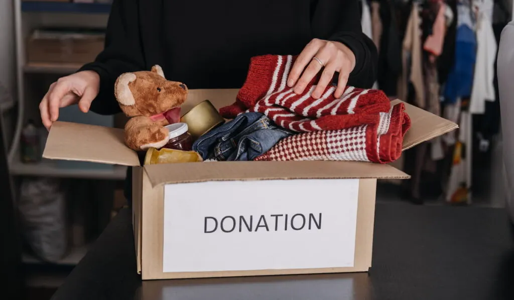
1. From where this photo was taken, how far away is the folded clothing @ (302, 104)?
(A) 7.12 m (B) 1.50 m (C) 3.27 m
(B)
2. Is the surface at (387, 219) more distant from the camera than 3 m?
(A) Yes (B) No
(B)
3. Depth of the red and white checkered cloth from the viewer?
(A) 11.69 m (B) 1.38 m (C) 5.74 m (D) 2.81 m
(B)
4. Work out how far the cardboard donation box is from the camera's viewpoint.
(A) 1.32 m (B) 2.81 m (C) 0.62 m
(A)
